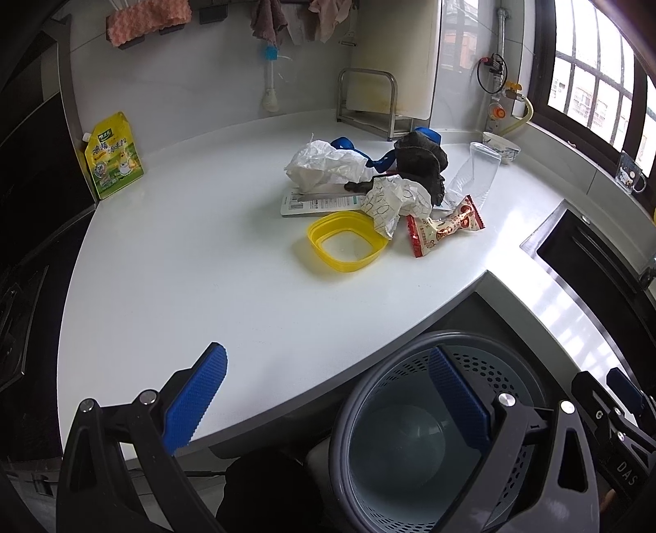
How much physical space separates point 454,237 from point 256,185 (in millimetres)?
284

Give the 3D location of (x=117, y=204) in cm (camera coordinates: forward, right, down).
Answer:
(34.7, -41.3, -13.7)

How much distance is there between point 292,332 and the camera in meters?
0.189

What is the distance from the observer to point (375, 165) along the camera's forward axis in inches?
12.15

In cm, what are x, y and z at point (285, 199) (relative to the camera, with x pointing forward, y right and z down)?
(30.1, -5.3, -9.4)

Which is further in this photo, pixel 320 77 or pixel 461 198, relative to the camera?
pixel 320 77

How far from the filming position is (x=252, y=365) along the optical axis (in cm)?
16.9

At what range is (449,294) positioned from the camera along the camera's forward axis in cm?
21.6

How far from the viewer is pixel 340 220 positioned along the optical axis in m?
0.270

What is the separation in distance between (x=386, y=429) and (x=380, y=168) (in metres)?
0.427

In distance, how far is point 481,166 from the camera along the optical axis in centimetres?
26.4

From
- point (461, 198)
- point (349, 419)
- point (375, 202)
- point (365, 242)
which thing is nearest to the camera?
point (349, 419)

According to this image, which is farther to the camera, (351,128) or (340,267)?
(351,128)

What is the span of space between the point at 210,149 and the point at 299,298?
1.618 ft

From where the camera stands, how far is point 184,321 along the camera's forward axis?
19.1cm

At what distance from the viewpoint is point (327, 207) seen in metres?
0.283

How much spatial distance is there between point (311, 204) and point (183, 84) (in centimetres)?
46.1

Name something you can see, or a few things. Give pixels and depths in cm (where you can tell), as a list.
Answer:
- red-and-white snack wrapper [445,225]: 24.2 cm
- dark cloth [422,164]: 26.2 cm
- yellow-green pouch [113,158]
- clear plastic cup [476,176]
- yellow plastic lid [347,242]: 26.1 cm
- grey perforated bin [443,435]
